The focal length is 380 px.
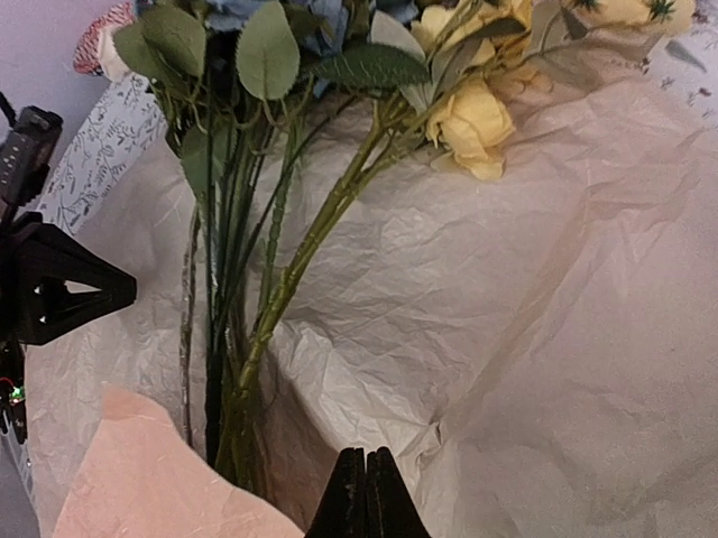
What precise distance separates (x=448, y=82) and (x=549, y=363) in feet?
0.428

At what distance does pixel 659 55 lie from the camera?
0.158m

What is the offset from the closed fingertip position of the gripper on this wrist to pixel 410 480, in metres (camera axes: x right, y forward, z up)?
(0.019, 0.048, -0.036)

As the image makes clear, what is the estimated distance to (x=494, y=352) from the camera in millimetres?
155

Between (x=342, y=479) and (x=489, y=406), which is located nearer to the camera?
(x=342, y=479)

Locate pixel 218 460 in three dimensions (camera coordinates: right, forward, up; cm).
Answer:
(-7.5, 17.3, -10.1)

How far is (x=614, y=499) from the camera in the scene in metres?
0.118

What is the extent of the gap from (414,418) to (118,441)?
0.463 feet

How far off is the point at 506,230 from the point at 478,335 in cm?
5.1

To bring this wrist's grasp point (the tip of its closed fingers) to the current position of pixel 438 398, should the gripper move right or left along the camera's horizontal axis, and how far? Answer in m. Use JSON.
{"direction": "right", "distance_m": 0.031}

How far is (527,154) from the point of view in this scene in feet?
0.570

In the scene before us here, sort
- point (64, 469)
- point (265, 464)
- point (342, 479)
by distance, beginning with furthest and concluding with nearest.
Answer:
point (64, 469) > point (265, 464) > point (342, 479)

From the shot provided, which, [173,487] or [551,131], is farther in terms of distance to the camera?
[551,131]

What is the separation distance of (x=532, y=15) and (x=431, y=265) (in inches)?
5.06

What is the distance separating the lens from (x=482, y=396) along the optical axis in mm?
148

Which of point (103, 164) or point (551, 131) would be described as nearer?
point (551, 131)

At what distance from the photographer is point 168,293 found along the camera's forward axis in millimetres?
236

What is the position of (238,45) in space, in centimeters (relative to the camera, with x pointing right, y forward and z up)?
(-5.5, 14.5, 9.9)

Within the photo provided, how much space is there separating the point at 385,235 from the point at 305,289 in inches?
1.97

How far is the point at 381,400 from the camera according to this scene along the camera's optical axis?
161 mm

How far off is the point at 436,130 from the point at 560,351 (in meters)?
0.113

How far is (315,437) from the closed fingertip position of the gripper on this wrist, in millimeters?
85

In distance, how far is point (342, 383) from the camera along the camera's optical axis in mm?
171

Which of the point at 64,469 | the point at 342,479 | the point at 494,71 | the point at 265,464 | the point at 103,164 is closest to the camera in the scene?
the point at 342,479

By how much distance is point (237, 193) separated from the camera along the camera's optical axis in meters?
0.182

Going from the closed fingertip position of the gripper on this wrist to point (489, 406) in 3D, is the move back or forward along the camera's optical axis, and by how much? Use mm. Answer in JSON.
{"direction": "forward", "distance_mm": 52}

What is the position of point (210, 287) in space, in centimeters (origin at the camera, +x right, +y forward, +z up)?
(-7.6, 18.3, -1.0)
